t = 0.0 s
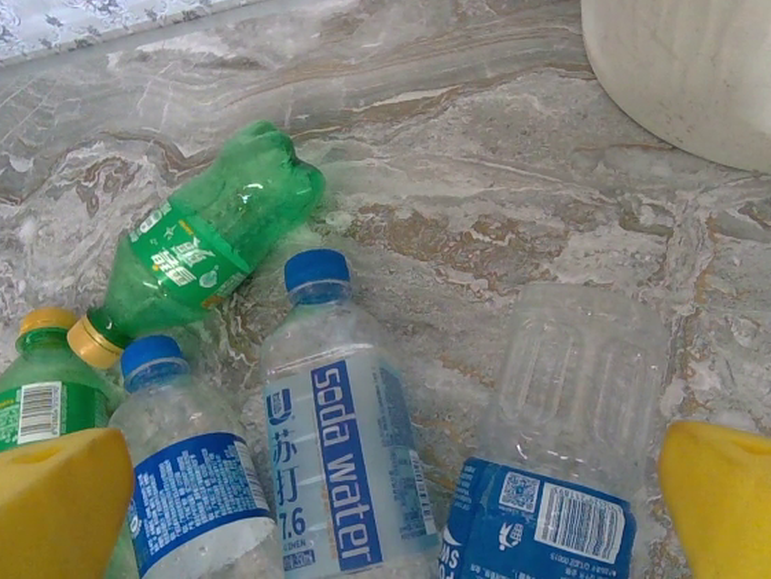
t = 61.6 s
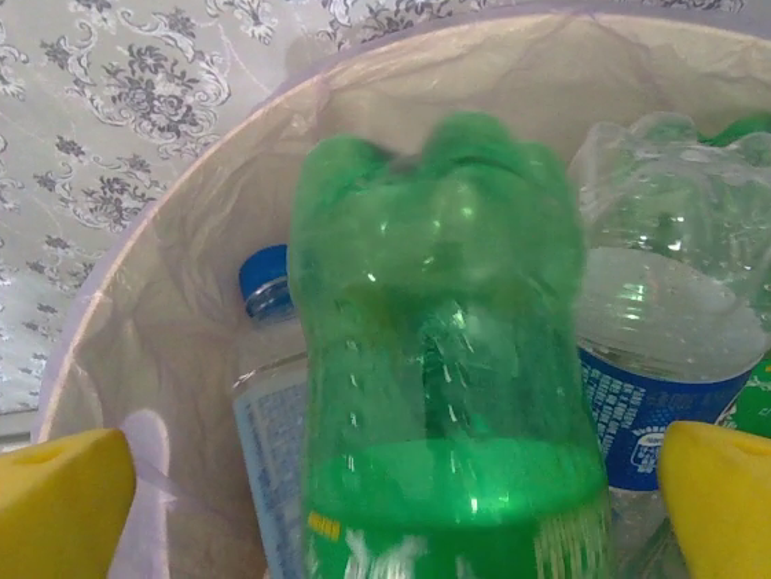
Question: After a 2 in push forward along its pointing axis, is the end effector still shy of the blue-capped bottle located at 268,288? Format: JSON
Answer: {"result": true}

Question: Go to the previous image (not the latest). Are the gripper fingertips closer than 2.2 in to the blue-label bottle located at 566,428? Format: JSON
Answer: {"result": false}

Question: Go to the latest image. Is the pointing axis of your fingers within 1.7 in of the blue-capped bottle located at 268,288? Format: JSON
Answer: {"result": false}

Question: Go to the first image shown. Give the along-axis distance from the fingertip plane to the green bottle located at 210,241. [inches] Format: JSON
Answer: {"result_in": 7.1}

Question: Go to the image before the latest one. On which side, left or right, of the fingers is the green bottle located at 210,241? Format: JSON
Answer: {"result": "left"}

